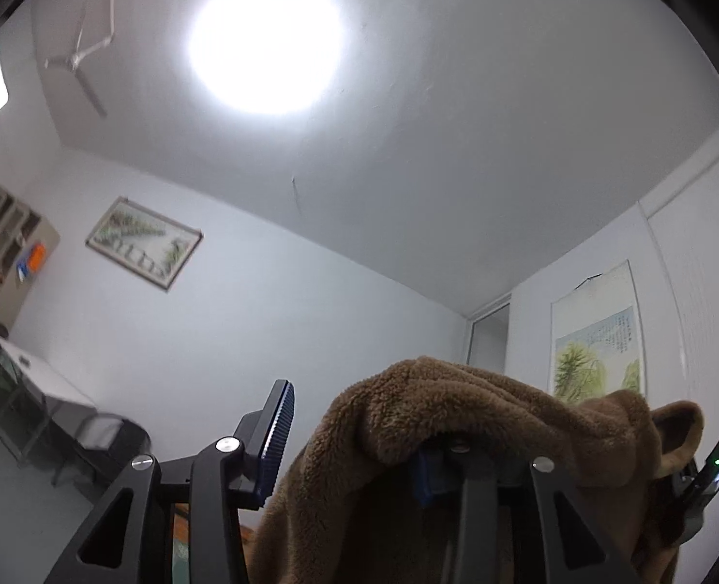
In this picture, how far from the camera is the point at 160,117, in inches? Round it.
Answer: The depth is 76 in.
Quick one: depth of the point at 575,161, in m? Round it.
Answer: It's about 1.36 m away.
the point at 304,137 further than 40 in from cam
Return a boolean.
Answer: true
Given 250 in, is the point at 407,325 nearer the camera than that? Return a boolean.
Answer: true
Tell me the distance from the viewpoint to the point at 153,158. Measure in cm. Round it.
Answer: That's 241 cm.
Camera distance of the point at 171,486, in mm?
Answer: Estimated at 55 mm.
